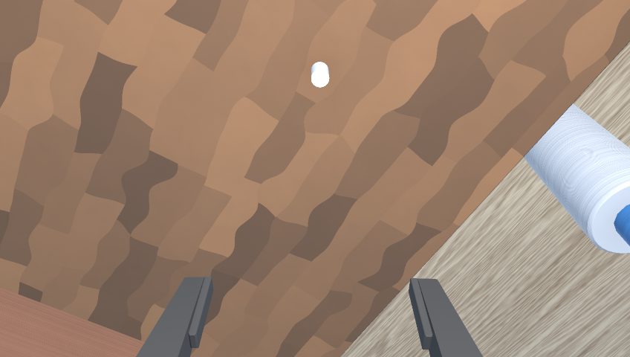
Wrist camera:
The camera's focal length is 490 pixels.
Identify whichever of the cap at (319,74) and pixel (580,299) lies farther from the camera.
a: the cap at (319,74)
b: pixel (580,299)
b

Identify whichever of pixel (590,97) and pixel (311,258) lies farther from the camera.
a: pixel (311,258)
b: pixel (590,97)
b

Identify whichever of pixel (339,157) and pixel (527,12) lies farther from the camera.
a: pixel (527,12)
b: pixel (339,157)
b

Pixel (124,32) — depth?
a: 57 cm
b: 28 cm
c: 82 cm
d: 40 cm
d

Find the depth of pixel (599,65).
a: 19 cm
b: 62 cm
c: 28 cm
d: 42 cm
d

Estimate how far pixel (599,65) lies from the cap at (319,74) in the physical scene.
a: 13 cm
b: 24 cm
b

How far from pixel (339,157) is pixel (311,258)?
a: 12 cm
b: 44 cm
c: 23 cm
a

